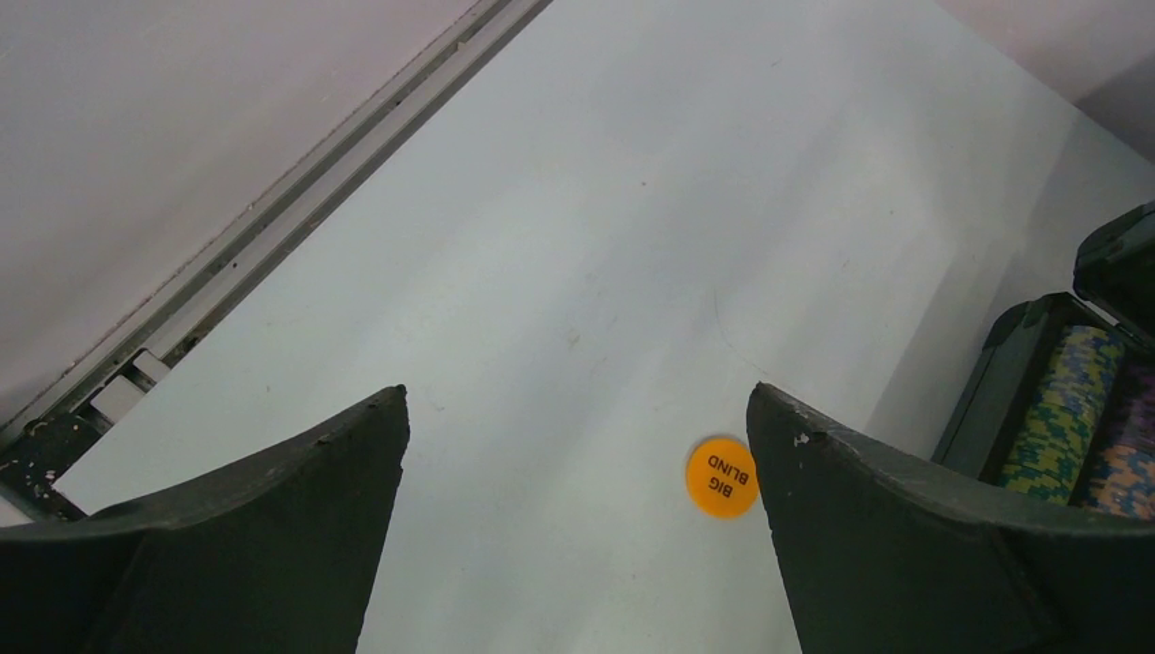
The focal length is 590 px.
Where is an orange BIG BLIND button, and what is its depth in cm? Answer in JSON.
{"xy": [719, 466], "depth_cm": 37.1}
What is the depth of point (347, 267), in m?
0.363
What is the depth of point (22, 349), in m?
0.314
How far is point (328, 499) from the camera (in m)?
0.103
